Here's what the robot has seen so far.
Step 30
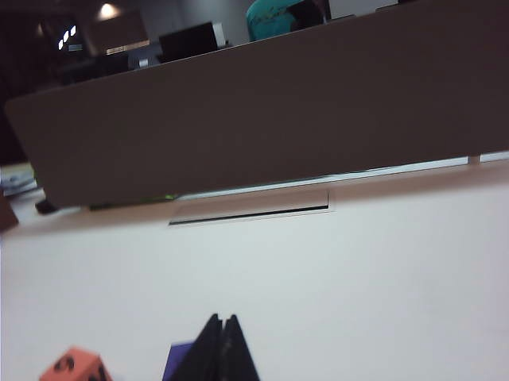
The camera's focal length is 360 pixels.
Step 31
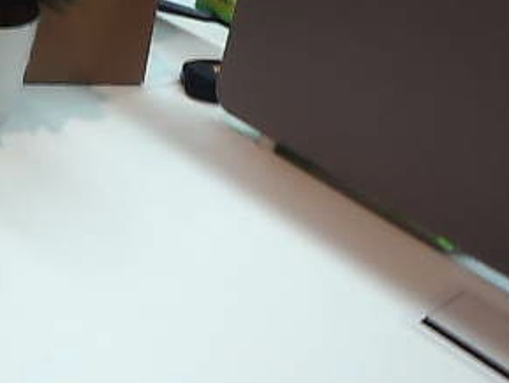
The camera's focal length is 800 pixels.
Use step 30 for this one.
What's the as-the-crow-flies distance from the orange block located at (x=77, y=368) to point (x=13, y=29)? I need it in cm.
471.6
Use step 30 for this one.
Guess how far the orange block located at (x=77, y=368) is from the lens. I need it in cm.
41.5
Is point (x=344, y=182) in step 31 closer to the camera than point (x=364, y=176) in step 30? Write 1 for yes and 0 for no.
0
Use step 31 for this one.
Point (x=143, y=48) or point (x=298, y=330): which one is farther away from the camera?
point (x=143, y=48)
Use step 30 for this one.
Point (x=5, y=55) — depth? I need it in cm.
392.2
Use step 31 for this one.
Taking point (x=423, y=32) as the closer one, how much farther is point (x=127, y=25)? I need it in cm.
19.9
